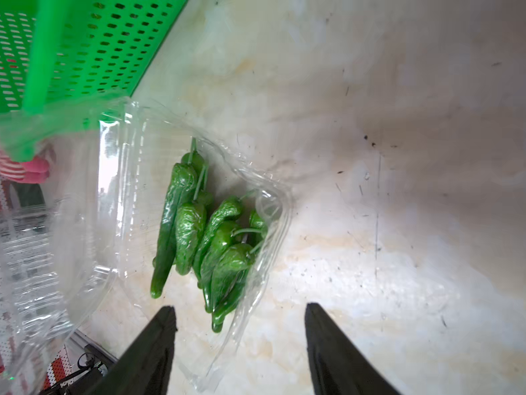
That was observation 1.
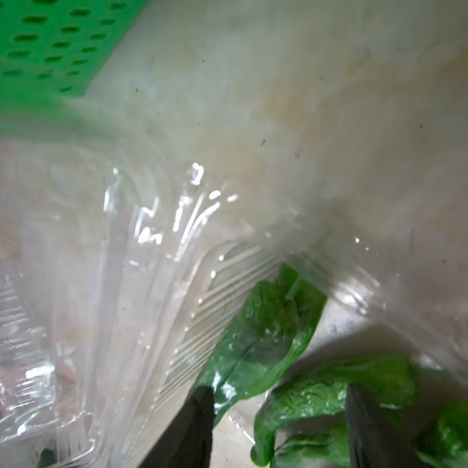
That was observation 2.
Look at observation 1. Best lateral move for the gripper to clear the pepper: right.
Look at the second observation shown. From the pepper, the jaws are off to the left as seen in the photo.
